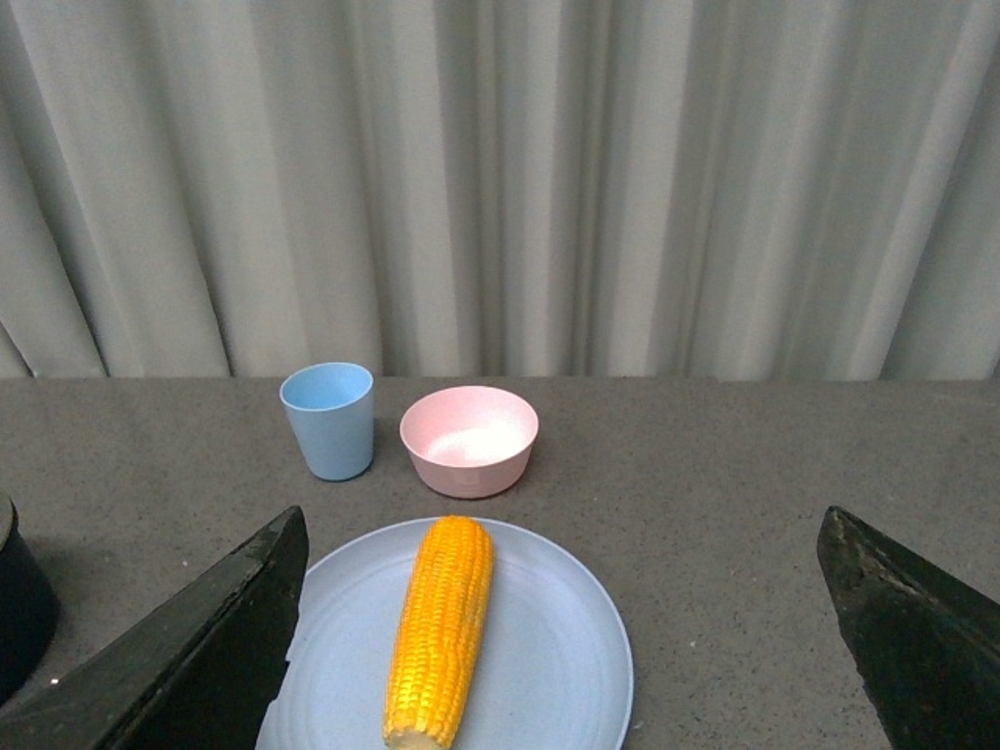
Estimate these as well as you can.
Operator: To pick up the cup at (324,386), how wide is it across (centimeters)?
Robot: Around 6.7 cm, I'd say.
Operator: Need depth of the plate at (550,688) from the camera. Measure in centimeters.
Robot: I'd say 36.8 cm.
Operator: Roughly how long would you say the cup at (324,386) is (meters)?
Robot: I'd put the cup at (324,386) at 0.103 m.
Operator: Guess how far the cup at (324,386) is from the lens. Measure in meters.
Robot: The camera is 0.562 m from the cup at (324,386).
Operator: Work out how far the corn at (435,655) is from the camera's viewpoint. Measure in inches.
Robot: It's 13.5 in away.
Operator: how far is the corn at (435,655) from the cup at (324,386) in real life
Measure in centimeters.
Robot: ~29.1 cm
